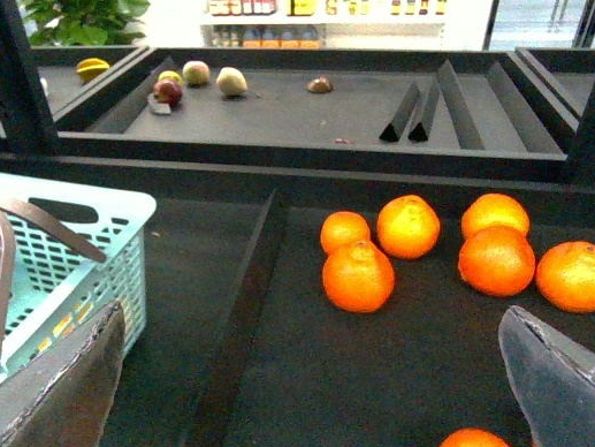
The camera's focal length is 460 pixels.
The camera's distance to pixel 282,330 is greater than its distance to pixel 300,436 by 4.6 in.
From the viewpoint of this photo, pixel 338,425 is 20.2 in away.
From the look of it, the loose oranges near 357,277 are 24.0 in from the camera.
The camera sees pixel 380,324 at a depth of 24.5 in.
